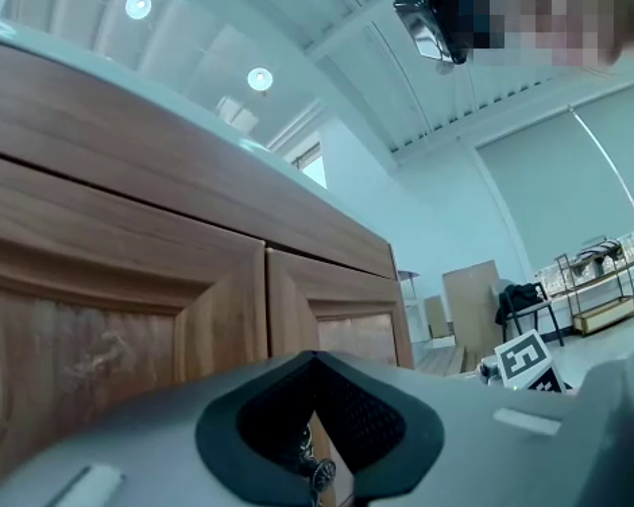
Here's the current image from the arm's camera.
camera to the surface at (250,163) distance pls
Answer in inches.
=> Roughly 6.1 inches
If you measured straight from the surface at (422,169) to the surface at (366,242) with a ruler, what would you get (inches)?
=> Roughly 120.5 inches
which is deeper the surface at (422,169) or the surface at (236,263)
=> The surface at (422,169)
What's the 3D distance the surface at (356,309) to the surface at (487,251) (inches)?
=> Roughly 104.3 inches
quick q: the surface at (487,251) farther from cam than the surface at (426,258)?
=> No
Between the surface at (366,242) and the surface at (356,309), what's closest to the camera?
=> The surface at (356,309)
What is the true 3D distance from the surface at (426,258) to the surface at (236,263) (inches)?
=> Roughly 109.7 inches
